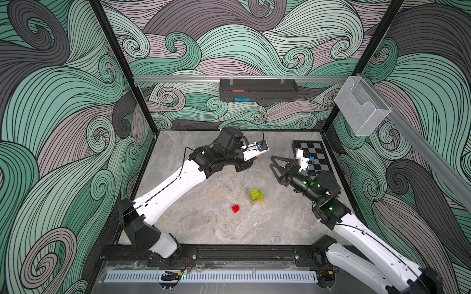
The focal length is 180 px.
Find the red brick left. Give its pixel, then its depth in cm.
(235, 208), 86.5 cm
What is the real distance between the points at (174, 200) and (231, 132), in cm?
23.8
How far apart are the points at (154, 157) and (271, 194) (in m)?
0.72
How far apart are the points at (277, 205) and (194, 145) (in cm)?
62.3
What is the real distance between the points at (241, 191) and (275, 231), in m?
0.25
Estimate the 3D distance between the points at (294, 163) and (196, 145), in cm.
71.9
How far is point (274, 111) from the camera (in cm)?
117.0
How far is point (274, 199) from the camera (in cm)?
91.8
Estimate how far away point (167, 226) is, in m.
0.83
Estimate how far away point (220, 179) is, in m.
1.00
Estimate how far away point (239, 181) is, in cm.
98.5
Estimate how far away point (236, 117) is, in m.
1.20
